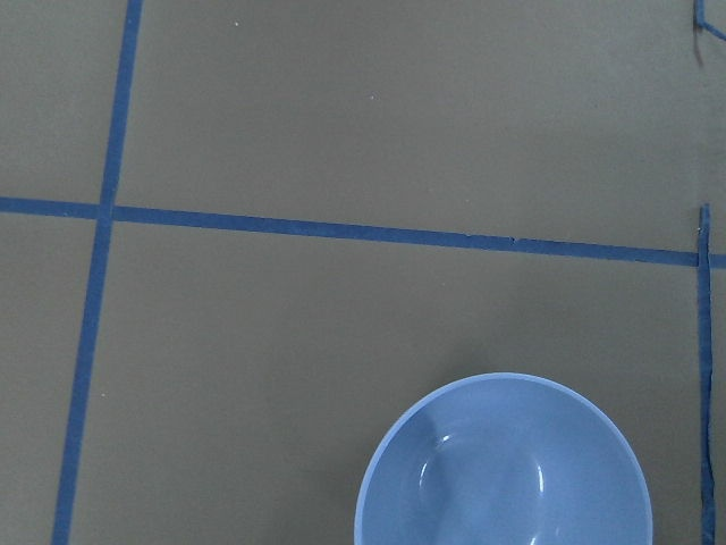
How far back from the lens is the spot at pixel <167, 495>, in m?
Roughly 0.326 m from the viewpoint.
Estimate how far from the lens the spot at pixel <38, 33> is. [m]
Approximately 0.357 m.
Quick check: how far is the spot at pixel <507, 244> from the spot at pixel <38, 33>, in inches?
Close to 13.8 in.
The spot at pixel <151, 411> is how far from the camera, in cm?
Maybe 33.1 cm.
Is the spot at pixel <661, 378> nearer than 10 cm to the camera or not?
No.
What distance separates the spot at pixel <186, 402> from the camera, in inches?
Approximately 13.1 in.
